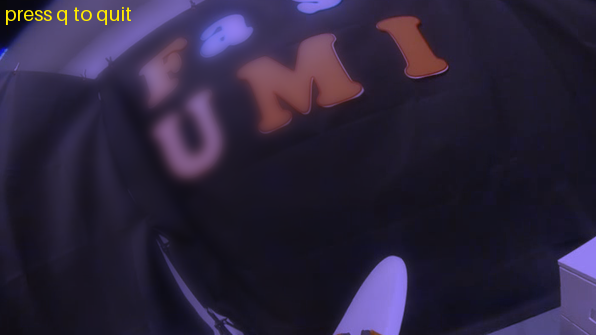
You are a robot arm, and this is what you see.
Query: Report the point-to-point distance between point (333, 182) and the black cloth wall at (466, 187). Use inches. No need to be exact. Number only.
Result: 17
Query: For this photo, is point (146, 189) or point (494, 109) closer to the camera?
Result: point (494, 109)
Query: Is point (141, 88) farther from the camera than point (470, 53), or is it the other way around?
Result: point (141, 88)
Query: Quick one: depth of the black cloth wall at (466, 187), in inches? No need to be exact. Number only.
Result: 30
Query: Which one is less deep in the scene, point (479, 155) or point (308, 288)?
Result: point (479, 155)
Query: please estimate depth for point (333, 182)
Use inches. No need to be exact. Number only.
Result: 35
